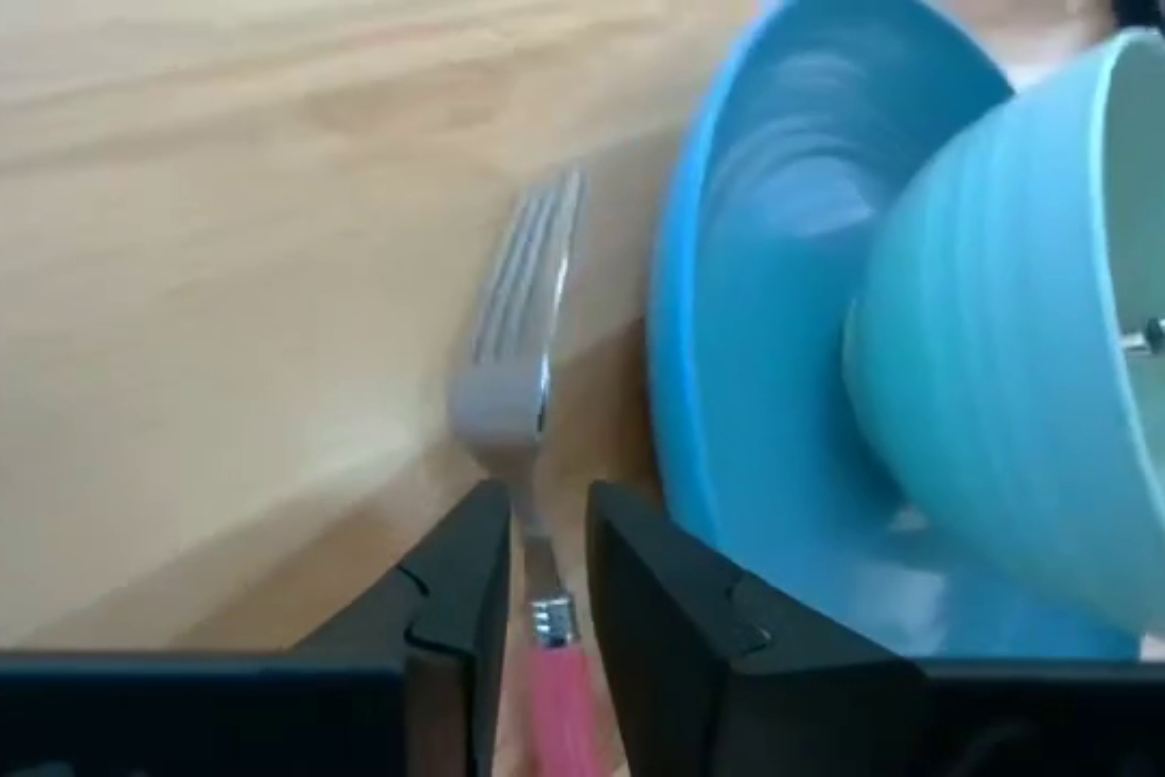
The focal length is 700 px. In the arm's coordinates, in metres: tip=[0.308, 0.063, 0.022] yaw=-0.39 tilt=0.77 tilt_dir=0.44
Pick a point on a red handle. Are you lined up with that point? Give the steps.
Red handle: at (564, 702)
Going straight down, the gripper lands at: (436, 520)
Error right in the image ≈ 0.026 m
Error up in the image ≈ -0.037 m
Image right, in the arm's axes = (cos(yaw), sin(yaw)) = (cos(-0.39), sin(-0.39)) = (0.925, -0.380)
Image up, in the arm's axes = (-sin(yaw), cos(yaw)) = (0.380, 0.925)
Move = error right × image right + error up × image up = 0.026 × (0.925, -0.380) + (-0.037) × (0.380, 0.925) = (0.010, -0.044) m
Goal = tip + move = (0.308, 0.063) + (0.010, -0.044) = (0.318, 0.019) m
Distance to move = √(0.010² + (-0.044)²) = 0.045 m
Lined up (within 0.02 m)? 0.045 ≥ 0.02, so no
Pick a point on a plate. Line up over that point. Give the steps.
Plate: at (857, 83)
Going straight down, the gripper lands at: (436, 520)
Error right in the image ≈ 0.132 m
Error up in the image ≈ 0.136 m
Image right, in the arm's axes = (cos(yaw), sin(yaw)) = (cos(-0.39), sin(-0.39)) = (0.925, -0.380)
Image up, in the arm's axes = (-sin(yaw), cos(yaw)) = (0.380, 0.925)
Move = error right × image right + error up × image up = 0.132 × (0.925, -0.380) + 0.136 × (0.380, 0.925) = (0.174, 0.076) m
Goal = tip + move = (0.308, 0.063) + (0.174, 0.076) = (0.482, 0.139) m
Distance to move = √(0.174² + 0.076²) = 0.190 m
Lined up to begin with (within 0.02 m)? 0.190 ≥ 0.02, so no
